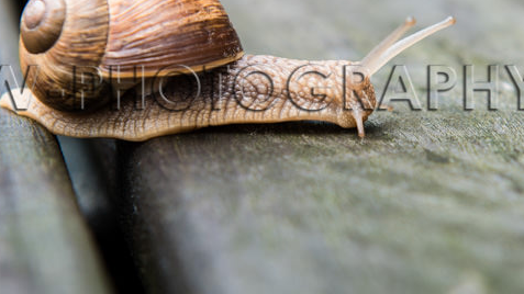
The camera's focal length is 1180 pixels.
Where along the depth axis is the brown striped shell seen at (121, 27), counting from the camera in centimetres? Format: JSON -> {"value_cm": 20.0}
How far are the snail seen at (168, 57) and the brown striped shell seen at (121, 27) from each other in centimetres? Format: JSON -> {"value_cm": 0.9}
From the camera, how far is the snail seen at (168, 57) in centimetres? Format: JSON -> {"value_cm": 20.0}
